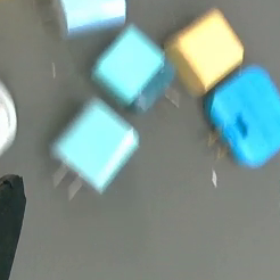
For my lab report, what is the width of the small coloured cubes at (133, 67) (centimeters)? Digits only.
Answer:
4.7
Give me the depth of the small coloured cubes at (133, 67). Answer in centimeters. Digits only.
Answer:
30.0
